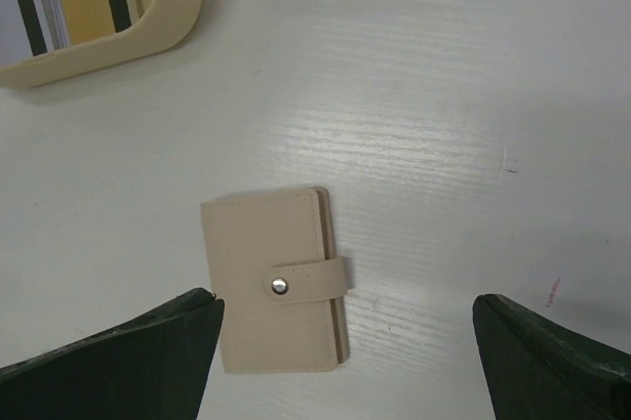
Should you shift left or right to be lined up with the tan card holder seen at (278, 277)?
Left.
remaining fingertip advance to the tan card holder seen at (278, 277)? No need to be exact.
~6 centimeters.
